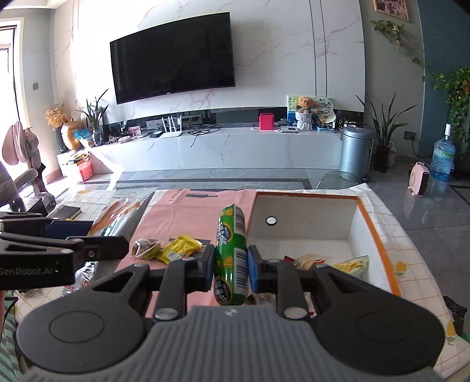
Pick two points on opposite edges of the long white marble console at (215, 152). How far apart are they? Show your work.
True size ≈ 32.1 cm
Opposite edges: (215, 131), (216, 168)
Apparent size = √((216 − 215)² + (168 − 131)²) = 37 px
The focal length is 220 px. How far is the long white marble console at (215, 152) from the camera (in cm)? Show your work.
Depth = focal length × true size / apparent size = 220 × 32.1 / 37 = 190.9 cm
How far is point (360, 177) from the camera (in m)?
1.556
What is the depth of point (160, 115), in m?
2.015
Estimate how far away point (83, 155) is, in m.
1.956
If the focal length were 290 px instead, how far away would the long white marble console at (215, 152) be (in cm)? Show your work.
Depth = focal length × true size / apparent size = 290 × 32.1 / 37 = 251.6 cm
